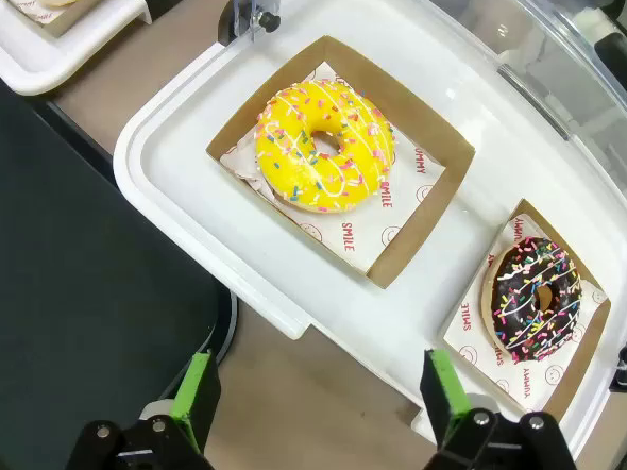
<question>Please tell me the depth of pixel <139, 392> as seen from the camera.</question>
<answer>The depth is 224mm.</answer>
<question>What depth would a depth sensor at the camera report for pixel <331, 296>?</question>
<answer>It's about 230mm away.</answer>
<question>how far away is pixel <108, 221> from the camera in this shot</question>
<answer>About 249mm.</answer>
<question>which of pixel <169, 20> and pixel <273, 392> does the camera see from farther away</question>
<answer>Pixel <169, 20> is deeper.</answer>
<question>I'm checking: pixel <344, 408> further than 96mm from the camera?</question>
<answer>yes</answer>
